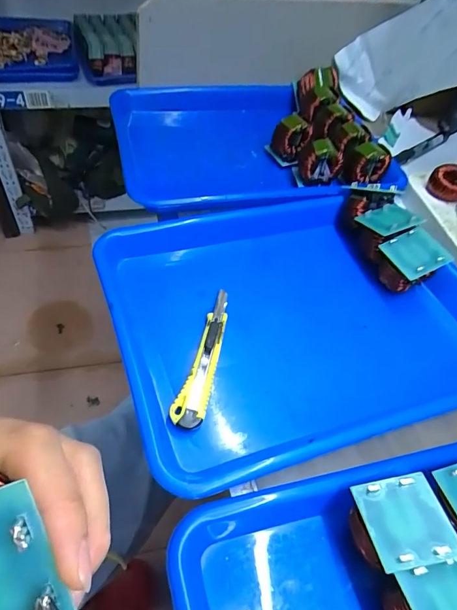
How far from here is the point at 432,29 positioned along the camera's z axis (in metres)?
0.588

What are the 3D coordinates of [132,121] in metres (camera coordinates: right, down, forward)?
(-0.142, -0.263, 0.578)

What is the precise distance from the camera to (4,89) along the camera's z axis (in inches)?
42.09

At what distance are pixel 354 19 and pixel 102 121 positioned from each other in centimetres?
98.8

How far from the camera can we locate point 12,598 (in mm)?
90

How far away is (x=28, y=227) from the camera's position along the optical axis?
4.619ft

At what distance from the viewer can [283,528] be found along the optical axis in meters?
0.248

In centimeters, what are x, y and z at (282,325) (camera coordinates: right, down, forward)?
(5.5, 2.4, 41.8)

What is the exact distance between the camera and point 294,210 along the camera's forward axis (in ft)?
1.445

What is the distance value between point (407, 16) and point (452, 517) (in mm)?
623

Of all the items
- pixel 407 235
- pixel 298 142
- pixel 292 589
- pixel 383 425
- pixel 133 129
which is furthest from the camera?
pixel 133 129

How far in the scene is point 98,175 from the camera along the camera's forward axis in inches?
52.80

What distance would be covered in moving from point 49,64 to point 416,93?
98.1 centimetres

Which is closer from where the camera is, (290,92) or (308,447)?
(308,447)

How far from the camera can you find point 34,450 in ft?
0.329

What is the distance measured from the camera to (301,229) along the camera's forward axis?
446mm

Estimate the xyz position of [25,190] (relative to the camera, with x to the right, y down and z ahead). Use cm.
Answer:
(-69.9, -38.8, 130.5)

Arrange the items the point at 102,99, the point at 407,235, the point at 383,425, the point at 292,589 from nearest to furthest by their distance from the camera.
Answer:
the point at 292,589 → the point at 383,425 → the point at 407,235 → the point at 102,99

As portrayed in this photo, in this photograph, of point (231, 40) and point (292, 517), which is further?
point (231, 40)

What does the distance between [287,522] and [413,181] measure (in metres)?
0.430

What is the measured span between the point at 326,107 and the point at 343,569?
52.4 cm

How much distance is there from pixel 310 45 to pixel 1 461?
2.458 feet

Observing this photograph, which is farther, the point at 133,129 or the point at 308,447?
the point at 133,129
